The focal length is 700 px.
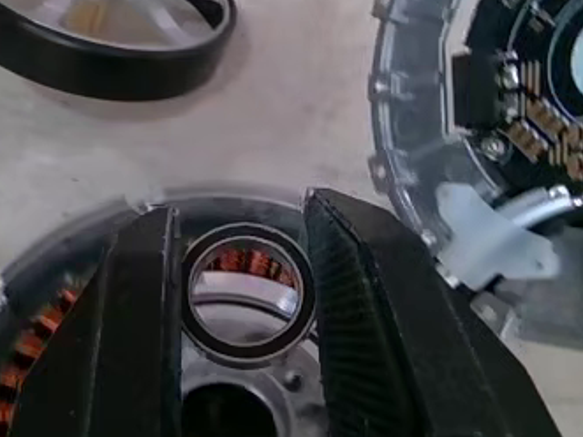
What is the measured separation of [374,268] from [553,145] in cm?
5.3

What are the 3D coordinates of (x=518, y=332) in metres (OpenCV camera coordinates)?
(0.035, 0.017, 0.115)

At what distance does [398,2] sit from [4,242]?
0.100 meters

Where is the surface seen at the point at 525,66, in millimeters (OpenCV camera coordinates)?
(38, -25, 119)

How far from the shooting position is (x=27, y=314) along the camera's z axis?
0.118 m

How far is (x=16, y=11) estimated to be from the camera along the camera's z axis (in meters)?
0.151

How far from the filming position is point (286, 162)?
0.179 m

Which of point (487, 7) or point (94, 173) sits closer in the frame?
point (487, 7)

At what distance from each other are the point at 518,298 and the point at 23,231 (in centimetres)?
10.6

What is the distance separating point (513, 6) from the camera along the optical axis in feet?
0.394

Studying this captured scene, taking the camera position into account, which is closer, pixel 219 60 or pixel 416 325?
pixel 416 325

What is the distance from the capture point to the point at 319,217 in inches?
3.83

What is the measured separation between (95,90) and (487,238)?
9.7 centimetres

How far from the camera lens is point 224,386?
0.365 feet

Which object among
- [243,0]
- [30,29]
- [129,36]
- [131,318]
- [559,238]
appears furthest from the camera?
[243,0]

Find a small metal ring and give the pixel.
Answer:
[245,351]

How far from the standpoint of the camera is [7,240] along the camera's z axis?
153mm

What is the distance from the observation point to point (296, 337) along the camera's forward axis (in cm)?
11.6
